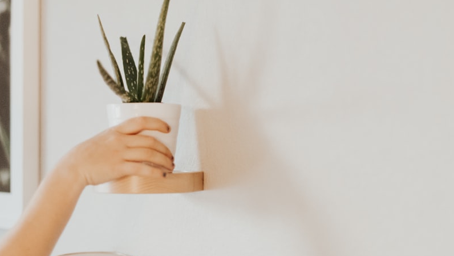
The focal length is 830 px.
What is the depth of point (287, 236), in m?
0.941
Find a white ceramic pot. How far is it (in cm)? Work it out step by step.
Location: (150, 112)
Endpoints: (107, 106), (178, 127)
Size in the image = sqrt((178 - 107)^2 + (127 - 106)^2) = 74 px
True size ≈ 8.6 cm
Depth = focal length * true size / size in the image = 830 * 8.6 / 74 = 96.5 cm
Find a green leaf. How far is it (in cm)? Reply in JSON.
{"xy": [158, 46], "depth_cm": 97.7}
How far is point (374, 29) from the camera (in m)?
0.883
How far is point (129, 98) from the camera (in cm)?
98.7
